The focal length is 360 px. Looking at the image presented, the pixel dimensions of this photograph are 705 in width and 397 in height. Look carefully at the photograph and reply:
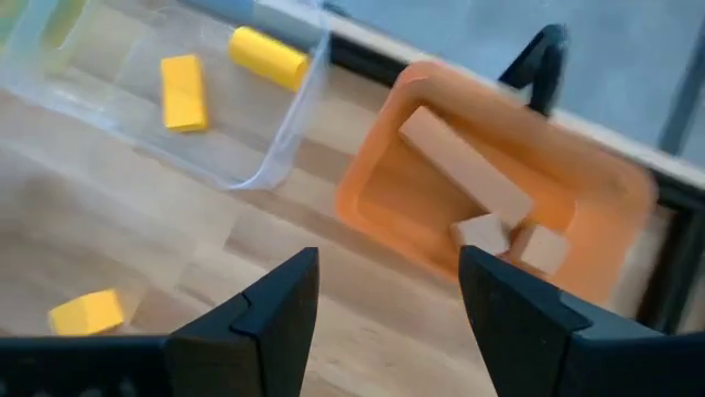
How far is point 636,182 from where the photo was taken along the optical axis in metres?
0.24

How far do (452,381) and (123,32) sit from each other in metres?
0.42

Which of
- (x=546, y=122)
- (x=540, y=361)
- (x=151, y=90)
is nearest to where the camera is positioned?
(x=540, y=361)

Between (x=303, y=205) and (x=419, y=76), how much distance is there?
0.457 ft

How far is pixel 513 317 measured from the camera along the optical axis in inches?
2.95

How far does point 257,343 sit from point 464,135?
279 mm

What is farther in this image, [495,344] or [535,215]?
[535,215]

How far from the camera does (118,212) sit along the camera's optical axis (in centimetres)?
30.9

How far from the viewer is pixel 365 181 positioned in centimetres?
30.6

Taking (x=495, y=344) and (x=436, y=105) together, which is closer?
(x=495, y=344)

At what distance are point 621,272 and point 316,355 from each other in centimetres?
26.0

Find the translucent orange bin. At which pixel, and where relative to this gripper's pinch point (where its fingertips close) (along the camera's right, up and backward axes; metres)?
(380, 165), offset (0.007, 0.047, -0.198)

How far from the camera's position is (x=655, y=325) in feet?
0.89

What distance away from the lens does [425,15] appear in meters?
1.24

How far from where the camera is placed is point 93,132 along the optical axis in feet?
1.04

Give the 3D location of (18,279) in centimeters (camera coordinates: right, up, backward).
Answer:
(-29.3, -6.9, -30.3)

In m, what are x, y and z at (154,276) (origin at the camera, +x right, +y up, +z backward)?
(-0.174, -0.065, -0.302)

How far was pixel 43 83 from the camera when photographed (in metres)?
0.33
